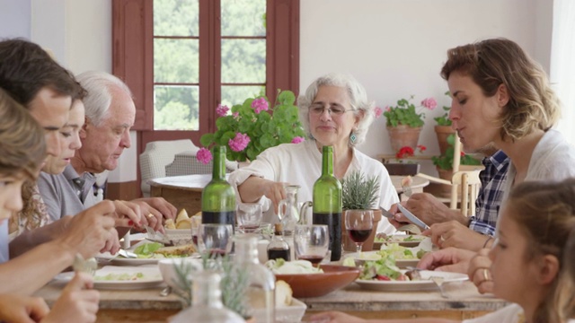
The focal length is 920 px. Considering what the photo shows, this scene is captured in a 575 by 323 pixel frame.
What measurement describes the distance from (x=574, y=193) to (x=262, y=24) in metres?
7.21

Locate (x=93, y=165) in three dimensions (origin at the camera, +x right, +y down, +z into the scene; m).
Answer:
(-0.71, 0.01, 3.37)

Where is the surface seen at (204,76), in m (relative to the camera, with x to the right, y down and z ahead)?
(-0.78, -0.80, 8.71)

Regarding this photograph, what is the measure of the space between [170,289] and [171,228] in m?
1.23

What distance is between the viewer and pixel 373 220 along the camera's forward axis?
2.77m

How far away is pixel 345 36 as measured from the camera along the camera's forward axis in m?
8.53

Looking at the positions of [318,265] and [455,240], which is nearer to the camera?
[318,265]

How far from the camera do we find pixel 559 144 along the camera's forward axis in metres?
2.80

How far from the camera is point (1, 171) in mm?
1625

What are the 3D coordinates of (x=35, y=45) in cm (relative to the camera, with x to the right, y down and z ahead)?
(-69, -32, 253)

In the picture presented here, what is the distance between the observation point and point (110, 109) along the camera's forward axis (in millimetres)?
3420

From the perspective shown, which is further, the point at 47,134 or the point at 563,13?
the point at 563,13

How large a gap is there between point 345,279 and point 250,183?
5.15 ft

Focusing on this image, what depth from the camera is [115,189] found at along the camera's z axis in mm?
8523

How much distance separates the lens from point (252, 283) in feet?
4.65

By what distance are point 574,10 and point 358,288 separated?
18.3 ft

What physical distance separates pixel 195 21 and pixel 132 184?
1.64 metres

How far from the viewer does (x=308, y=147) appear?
400 cm

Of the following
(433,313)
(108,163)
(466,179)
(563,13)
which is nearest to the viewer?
(433,313)

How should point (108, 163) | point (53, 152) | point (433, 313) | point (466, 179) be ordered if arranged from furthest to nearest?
1. point (466, 179)
2. point (108, 163)
3. point (53, 152)
4. point (433, 313)

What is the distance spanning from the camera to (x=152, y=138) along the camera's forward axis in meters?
8.73

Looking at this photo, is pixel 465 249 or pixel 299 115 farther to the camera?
pixel 299 115

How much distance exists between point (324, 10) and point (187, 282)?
24.2ft
